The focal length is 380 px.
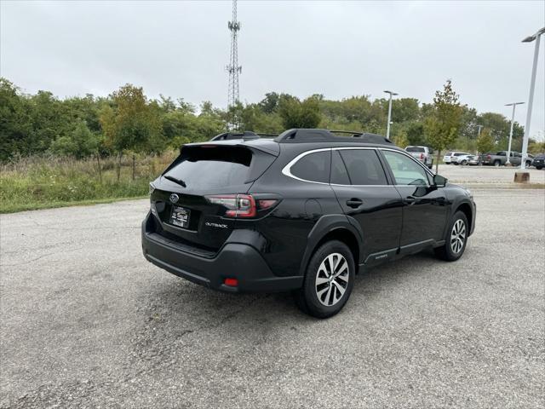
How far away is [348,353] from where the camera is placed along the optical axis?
2.98 meters

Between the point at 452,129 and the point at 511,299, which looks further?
the point at 452,129

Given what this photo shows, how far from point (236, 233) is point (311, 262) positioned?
76 cm

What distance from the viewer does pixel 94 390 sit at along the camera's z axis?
2.51 m

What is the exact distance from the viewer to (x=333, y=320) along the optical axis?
3.52 m

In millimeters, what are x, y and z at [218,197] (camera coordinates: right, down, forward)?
(-434, -58, 3037)

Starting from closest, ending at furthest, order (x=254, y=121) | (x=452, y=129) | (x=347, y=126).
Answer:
(x=452, y=129), (x=254, y=121), (x=347, y=126)

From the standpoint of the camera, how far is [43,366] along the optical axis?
2.76 m

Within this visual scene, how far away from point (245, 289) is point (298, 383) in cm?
77

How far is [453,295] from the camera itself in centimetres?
416

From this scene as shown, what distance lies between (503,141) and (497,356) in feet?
255

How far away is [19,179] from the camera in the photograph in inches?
484

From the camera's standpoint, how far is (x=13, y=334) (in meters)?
3.22

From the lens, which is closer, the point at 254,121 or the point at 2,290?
the point at 2,290

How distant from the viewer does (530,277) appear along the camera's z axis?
4801mm

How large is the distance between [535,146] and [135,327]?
72929 millimetres

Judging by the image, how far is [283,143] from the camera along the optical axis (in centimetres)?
347

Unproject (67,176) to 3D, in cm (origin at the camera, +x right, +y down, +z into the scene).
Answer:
(-717, -97, 1325)

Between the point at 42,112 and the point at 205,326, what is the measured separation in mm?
39217

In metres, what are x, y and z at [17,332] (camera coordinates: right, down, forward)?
(-2.19, 1.10, 3.25)

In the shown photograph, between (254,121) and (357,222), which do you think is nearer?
(357,222)

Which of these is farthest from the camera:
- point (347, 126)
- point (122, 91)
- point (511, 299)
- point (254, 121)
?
point (347, 126)

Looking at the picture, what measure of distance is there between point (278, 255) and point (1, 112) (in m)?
35.5
